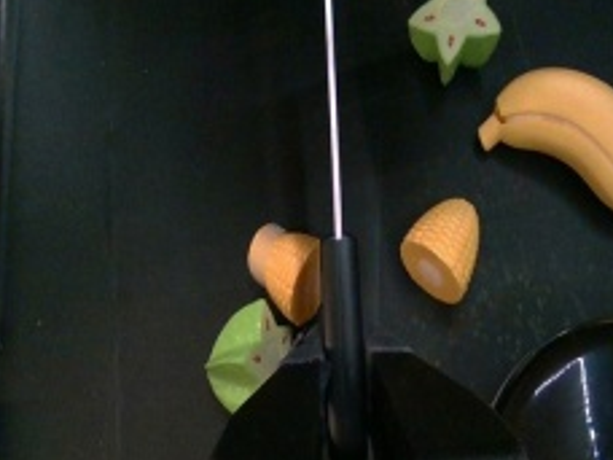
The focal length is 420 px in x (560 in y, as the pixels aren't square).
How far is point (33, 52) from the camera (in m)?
0.34
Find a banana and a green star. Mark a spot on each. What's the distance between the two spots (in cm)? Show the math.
Banana: at (582, 135), depth ≈ 21.3 cm
Green star: at (455, 22), depth ≈ 23.4 cm
Gap in the image plane ≈ 7.8 cm
Depth gap = 23.4 - 21.3 = 2.1 cm
Straight-line distance = √(gap in the image plane² + depth gap²) = √(7.8² + 2.1²) = 8.1 cm
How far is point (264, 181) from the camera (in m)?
0.27
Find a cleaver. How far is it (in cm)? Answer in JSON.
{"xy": [345, 348], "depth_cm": 11.5}
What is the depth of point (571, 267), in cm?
22.8
